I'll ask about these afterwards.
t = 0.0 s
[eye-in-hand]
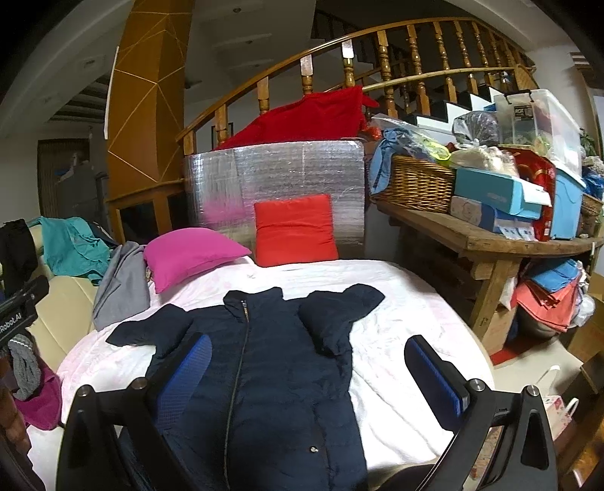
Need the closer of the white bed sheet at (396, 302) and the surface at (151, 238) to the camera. The white bed sheet at (396, 302).
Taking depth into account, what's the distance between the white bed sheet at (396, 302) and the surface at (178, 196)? About 118.7 cm.
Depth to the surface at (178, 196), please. About 110.8 cm.
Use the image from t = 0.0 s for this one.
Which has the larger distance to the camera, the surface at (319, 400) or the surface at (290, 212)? The surface at (290, 212).
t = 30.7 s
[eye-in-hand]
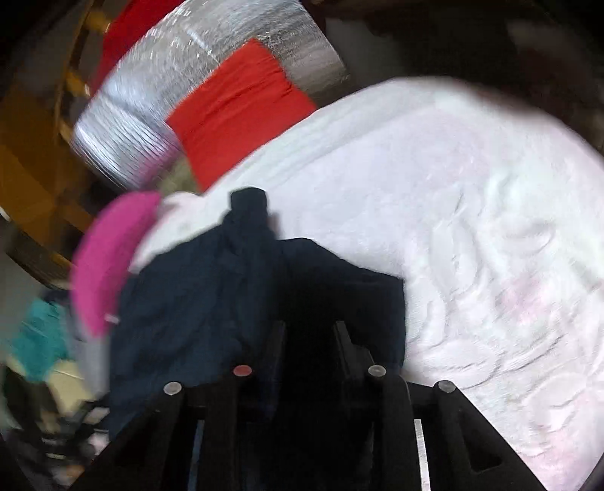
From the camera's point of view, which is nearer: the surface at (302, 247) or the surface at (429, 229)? The surface at (429, 229).
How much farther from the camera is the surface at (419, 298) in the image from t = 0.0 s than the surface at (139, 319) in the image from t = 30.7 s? 47.1 cm.
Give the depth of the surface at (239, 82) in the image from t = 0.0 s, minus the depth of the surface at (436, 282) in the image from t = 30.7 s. 299.6 cm.
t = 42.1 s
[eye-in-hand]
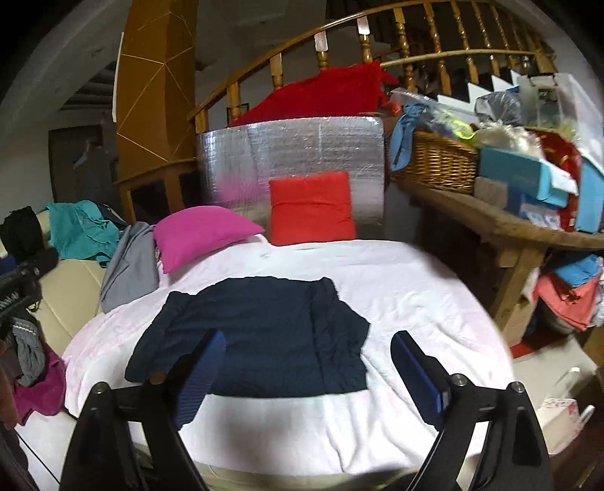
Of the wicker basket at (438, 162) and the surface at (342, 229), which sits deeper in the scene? The surface at (342, 229).
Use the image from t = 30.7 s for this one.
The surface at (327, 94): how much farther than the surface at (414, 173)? About 43.6 cm.
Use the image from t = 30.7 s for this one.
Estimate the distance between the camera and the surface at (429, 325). About 11.3 cm.
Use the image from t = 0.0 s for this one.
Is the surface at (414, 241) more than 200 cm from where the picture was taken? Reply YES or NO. NO.
